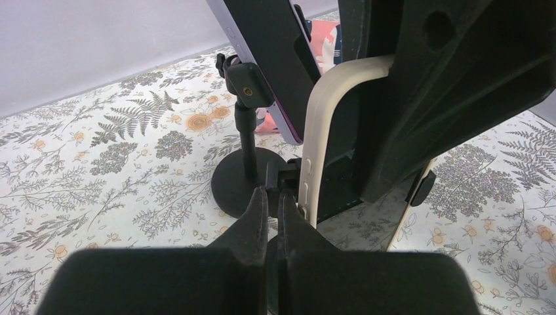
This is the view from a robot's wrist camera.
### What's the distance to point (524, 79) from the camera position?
The depth is 0.097m.

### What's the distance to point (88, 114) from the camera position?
The depth is 0.482m.

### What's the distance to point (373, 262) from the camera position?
The depth is 0.034m.

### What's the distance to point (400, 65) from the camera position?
The depth is 0.083m.

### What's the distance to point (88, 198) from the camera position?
The depth is 0.384m.

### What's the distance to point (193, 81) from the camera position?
The depth is 0.534m.

